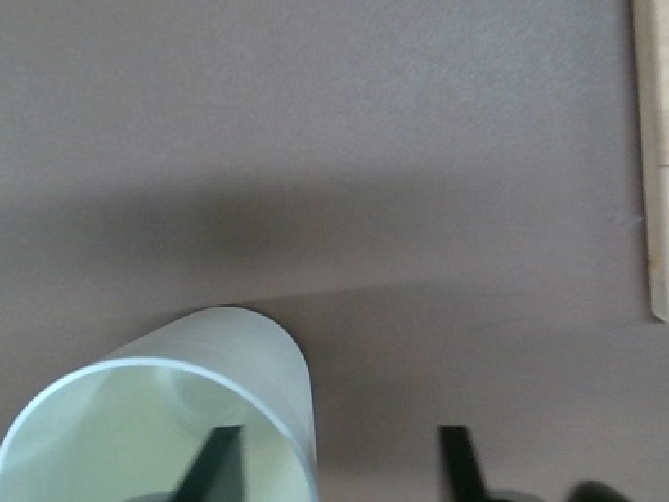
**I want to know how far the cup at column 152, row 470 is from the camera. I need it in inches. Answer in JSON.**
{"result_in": 8.1}

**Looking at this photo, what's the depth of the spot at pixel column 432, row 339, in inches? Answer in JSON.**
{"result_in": 8.7}

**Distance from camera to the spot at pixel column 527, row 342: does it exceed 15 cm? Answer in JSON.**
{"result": true}

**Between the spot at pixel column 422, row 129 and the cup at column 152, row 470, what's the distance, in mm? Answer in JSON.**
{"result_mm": 139}

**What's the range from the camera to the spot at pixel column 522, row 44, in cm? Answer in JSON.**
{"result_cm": 20.2}

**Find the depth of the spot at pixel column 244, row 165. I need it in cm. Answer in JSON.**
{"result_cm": 21.5}

